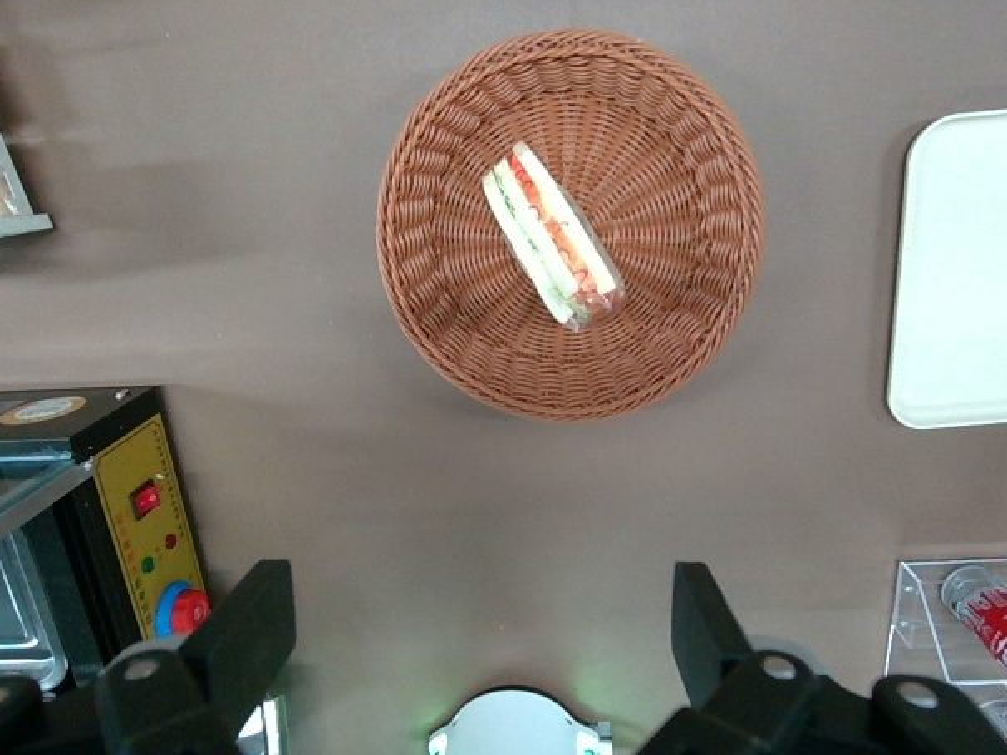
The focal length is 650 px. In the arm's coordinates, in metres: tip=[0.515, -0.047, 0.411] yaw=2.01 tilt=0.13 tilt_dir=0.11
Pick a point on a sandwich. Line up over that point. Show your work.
Sandwich: at (550, 236)
Where the gripper would land: (538, 293)
Error right in the picture: about 0.012 m
Error up in the picture: about 0.054 m
Picture right, in the arm's axes = (cos(yaw), sin(yaw)) = (cos(2.01), sin(2.01)) = (-0.425, 0.905)
Picture up, in the arm's axes = (-sin(yaw), cos(yaw)) = (-0.905, -0.425)
Move = error right * picture right + error up * picture up = 0.012 * (-0.425, 0.905) + 0.054 * (-0.905, -0.425) = (-0.054, -0.012) m
New position = tip + move = (0.515, -0.047) + (-0.054, -0.012) = (0.461, -0.059) m
Length of the move = sqrt((-0.054)^2 + (-0.012)^2) = 0.055 m
Lined up already (within 0.02 m)? 0.055 >= 0.02, so no
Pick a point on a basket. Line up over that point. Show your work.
Basket: at (680, 315)
Where the gripper would land: (538, 293)
Error right in the picture: about 0.119 m
Error up in the picture: about -0.018 m
Picture right, in the arm's axes = (cos(yaw), sin(yaw)) = (cos(2.01), sin(2.01)) = (-0.425, 0.905)
Picture up, in the arm's axes = (-sin(yaw), cos(yaw)) = (-0.905, -0.425)
Move = error right * picture right + error up * picture up = 0.119 * (-0.425, 0.905) + (-0.018) * (-0.905, -0.425) = (-0.034, 0.115) m
New position = tip + move = (0.515, -0.047) + (-0.034, 0.115) = (0.481, 0.068) m
Length of the move = sqrt((-0.034)^2 + 0.115^2) = 0.120 m
Lined up already (within 0.02 m)? 0.120 >= 0.02, so no
